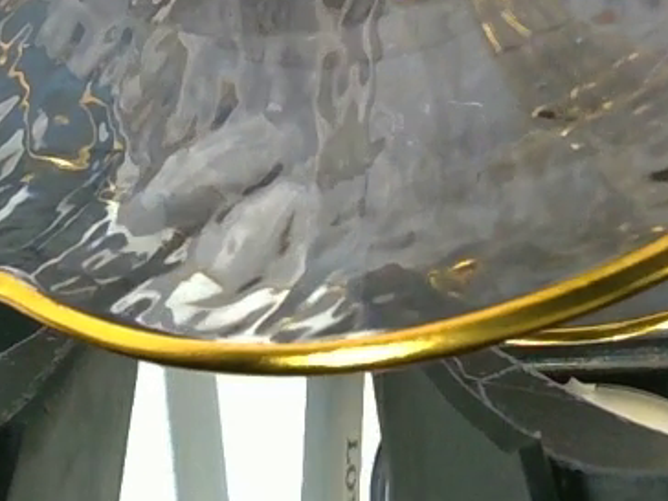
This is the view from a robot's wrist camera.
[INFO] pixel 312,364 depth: 72 millimeters
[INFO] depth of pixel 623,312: 169 millimeters
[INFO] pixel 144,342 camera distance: 74 millimeters
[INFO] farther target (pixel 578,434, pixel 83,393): Pixel 83,393
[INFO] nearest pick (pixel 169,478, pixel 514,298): Pixel 514,298
